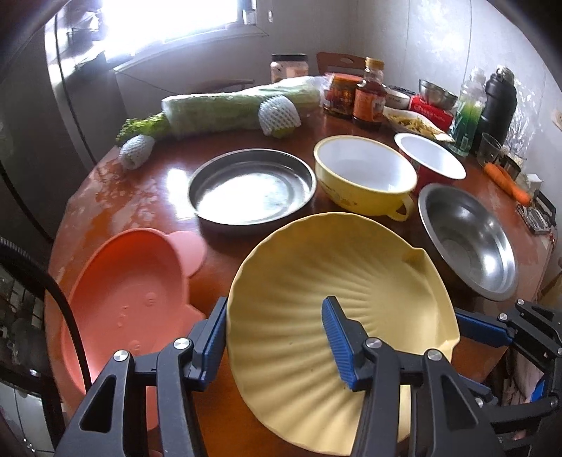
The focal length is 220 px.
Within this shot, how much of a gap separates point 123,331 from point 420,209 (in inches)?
10.61

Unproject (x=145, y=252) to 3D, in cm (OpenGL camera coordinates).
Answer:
(-11.8, -0.6, -16.5)

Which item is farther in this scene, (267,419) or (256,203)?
(256,203)

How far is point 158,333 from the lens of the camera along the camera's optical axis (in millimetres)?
137

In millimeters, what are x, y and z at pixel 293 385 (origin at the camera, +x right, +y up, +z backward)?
(8, -72, -94)

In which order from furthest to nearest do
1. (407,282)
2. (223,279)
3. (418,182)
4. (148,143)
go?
(148,143) > (418,182) > (223,279) > (407,282)

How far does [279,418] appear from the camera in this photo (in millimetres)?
75

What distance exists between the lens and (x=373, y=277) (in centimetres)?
13.7

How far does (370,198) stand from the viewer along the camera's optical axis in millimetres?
174

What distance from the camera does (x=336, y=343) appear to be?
0.291 feet

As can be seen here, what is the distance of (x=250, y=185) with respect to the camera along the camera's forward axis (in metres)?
0.245

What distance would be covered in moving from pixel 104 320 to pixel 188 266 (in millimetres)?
104

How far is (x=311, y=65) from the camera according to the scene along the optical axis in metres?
1.026

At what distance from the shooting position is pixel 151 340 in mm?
132

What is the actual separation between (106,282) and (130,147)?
23.8 centimetres

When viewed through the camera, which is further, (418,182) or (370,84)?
(370,84)

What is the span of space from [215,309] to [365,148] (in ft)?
0.796

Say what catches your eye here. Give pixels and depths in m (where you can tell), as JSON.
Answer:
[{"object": "pink bear-shaped plate", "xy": [130, 298], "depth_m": 0.151}, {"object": "yellow handled bowl", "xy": [365, 175], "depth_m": 0.240}, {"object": "red bowl", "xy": [430, 158], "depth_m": 0.246}, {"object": "green bottle", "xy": [467, 116]}, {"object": "carrot", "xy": [509, 182]}, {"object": "pale yellow shell-shaped plate", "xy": [316, 281], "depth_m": 0.135}]
